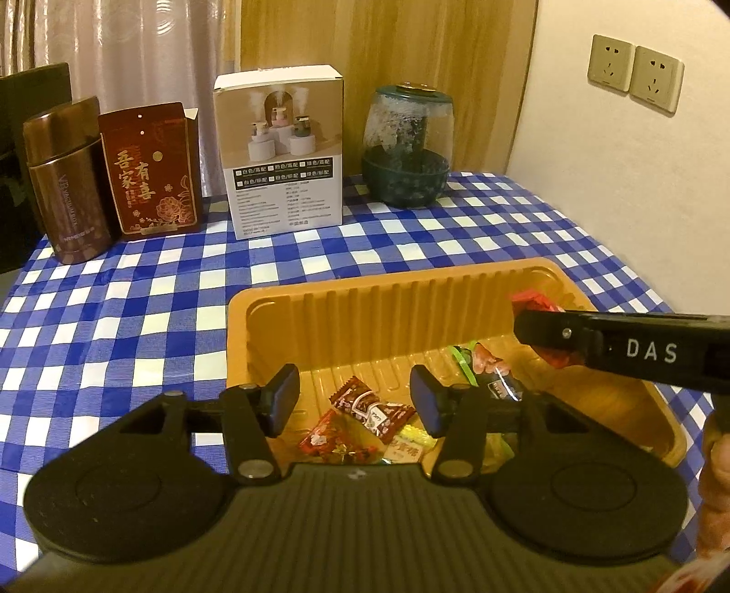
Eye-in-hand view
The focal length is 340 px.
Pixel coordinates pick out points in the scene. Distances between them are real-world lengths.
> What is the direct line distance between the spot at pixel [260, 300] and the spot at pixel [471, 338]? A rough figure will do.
about 18 centimetres
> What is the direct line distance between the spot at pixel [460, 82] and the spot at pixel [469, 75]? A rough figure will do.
about 2 centimetres
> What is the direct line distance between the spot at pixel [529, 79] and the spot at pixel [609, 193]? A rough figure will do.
about 27 centimetres
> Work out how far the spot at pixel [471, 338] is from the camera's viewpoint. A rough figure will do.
about 28 centimetres
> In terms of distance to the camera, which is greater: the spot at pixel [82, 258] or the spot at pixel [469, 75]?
the spot at pixel [469, 75]
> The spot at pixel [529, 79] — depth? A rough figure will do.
about 50 centimetres
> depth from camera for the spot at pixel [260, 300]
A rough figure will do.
about 22 centimetres
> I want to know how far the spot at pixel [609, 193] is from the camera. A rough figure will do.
about 41 centimetres
